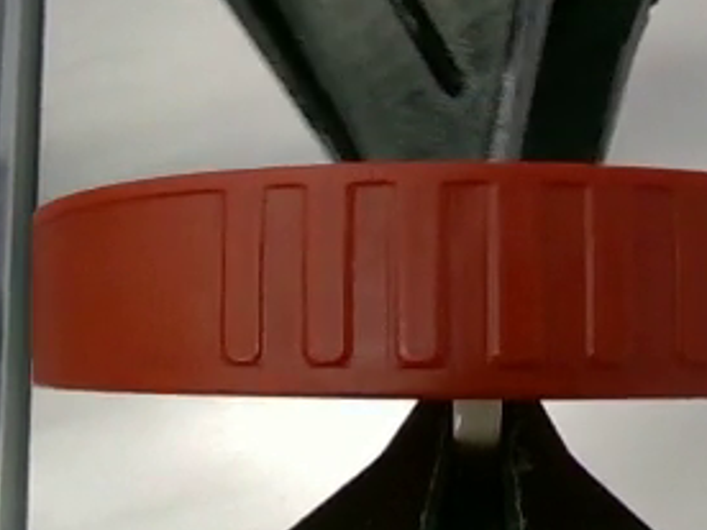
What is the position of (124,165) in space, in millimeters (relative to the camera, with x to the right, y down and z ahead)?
(-121, -54, 562)

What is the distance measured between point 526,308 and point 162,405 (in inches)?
16.54

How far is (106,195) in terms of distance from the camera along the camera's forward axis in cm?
10.5

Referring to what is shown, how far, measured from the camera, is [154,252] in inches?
3.88

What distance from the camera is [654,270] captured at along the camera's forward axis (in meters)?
0.085

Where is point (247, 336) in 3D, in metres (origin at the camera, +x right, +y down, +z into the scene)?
(-0.009, 0.006, 0.090)

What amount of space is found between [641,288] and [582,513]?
24 millimetres

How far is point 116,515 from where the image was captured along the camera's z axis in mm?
467

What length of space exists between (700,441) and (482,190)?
0.354 m

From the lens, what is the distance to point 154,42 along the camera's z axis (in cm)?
59.8

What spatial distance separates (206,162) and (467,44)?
15.75 inches

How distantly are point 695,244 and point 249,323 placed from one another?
40 mm

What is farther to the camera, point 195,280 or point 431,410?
point 431,410

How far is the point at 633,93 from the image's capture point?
490 millimetres

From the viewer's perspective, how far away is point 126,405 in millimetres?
492

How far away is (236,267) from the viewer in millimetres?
91

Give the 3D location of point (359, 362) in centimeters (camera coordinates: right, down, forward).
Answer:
(0.1, 0.8, 8.5)

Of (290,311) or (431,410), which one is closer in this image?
(290,311)

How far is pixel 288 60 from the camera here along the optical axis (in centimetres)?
16.5
